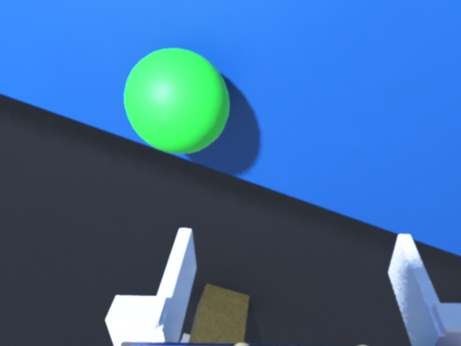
Is the gripper lined up with the spot at (321, 95) to within 50 mm? Yep.
Let me know if the ball or the spot at (395, 27) is nearer to the fingertips. The ball.
Going 300 mm along the direction the fingers point: short of the spot at (321, 95) still? Nope.
How far does the arm still need to advance before the fingertips are even with the spot at (440, 73) in mm? Roughly is fine. Approximately 183 mm.
